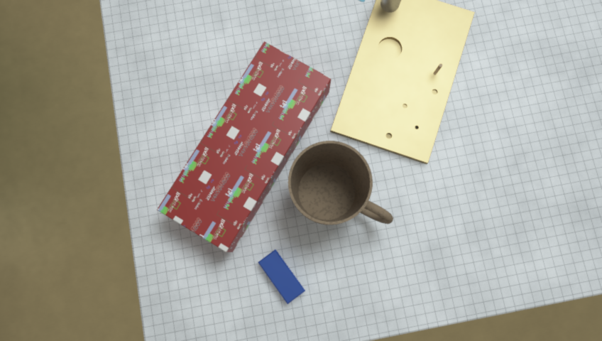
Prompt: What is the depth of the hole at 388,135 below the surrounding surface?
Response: Approx. 6 millimeters

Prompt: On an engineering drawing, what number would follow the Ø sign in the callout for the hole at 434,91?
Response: Approx. 7 millimeters

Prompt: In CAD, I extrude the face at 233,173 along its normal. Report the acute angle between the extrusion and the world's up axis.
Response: Approx. 0°

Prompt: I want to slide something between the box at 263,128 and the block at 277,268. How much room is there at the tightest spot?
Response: Approx. 33 millimeters

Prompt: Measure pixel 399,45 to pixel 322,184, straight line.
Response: Approx. 208 millimeters

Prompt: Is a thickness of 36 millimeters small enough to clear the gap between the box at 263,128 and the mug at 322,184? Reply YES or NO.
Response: NO

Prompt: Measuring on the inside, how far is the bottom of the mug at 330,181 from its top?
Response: Approx. 80 millimeters

